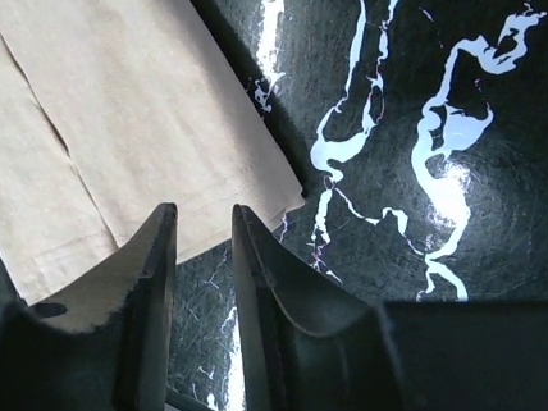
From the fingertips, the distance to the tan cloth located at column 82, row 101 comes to 13.7 centimetres.
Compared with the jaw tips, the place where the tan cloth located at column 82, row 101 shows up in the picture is higher.
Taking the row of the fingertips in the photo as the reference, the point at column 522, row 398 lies below it.
